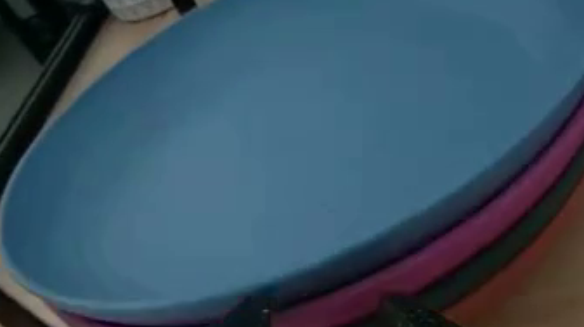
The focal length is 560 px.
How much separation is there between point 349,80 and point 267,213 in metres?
0.07

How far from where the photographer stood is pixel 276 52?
268 mm

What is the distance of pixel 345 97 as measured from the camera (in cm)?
24.1

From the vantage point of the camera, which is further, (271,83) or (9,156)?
(9,156)

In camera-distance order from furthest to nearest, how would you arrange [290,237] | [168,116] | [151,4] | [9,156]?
[151,4] > [9,156] > [168,116] > [290,237]

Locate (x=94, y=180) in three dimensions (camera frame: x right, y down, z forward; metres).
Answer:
(-0.082, 0.007, 0.232)

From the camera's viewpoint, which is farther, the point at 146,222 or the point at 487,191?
the point at 146,222

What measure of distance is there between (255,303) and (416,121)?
5.36 inches

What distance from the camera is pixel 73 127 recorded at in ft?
0.78

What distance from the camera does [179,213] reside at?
8.72 inches

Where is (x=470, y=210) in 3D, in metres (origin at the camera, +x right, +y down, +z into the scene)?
(0.039, 0.010, 0.122)

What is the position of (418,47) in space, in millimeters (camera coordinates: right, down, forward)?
(52, -47, 238)

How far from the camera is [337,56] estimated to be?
0.26 metres

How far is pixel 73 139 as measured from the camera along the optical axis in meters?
0.24

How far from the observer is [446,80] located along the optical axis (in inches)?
8.74

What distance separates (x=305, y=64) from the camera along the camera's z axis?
0.849ft

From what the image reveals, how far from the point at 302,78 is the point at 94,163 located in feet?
0.32

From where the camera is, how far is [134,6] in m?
0.55

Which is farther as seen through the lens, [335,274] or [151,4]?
[151,4]

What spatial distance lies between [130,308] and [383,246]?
0.06 meters

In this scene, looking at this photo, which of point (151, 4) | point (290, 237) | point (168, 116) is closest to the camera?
point (290, 237)

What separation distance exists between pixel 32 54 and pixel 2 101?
1.031 ft

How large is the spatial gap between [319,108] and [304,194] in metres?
0.05
